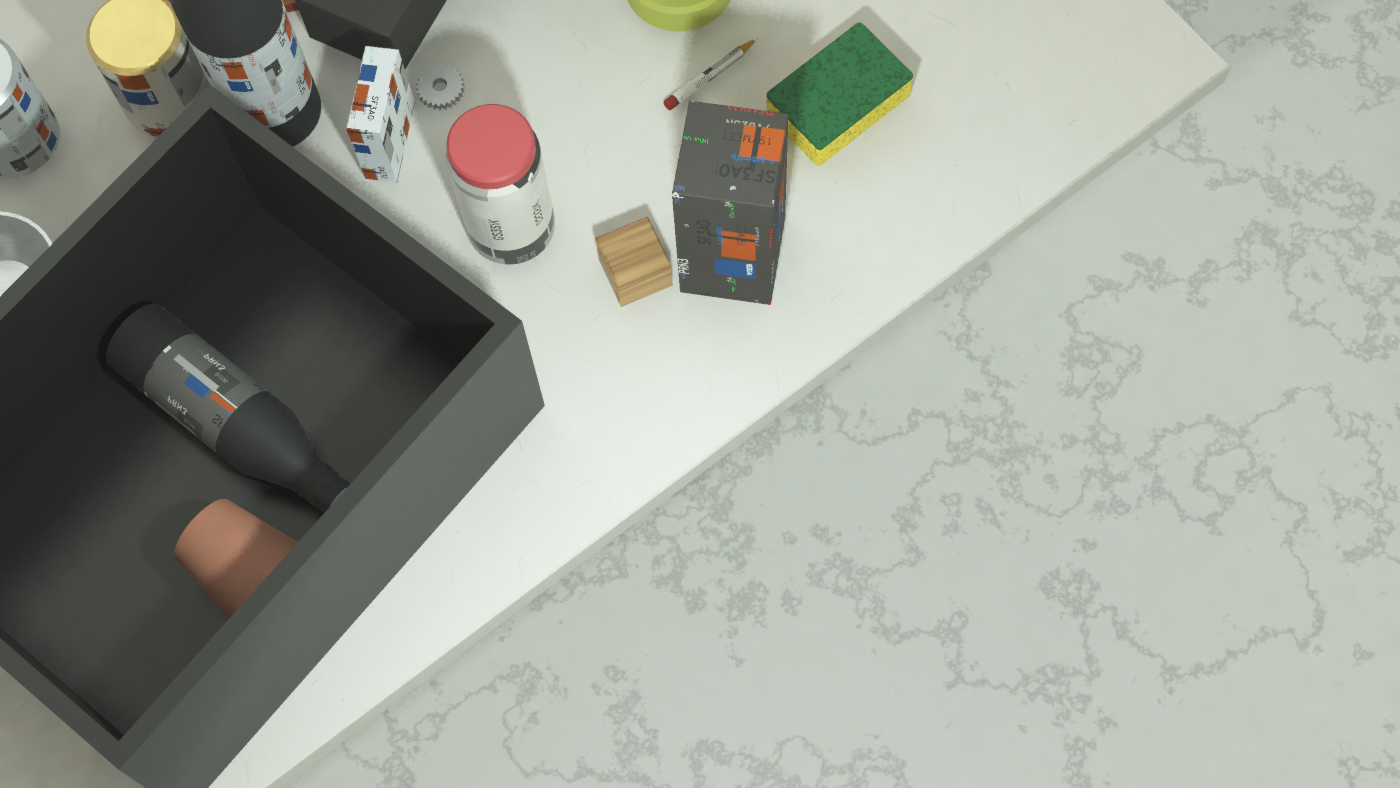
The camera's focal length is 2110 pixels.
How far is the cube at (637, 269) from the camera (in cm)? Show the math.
Actual size ≈ 5.8 cm
Opposite edges: (620, 227), (648, 295)
Size in pixels = sqrt((648 - 620)^2 + (295 - 227)^2) = 74 px
Depth = focal length * actual size / size in pixels = 2110 * 5.8 / 74 = 165.4 cm
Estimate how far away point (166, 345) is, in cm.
158.4
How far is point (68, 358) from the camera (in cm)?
158.6
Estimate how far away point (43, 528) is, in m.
1.598
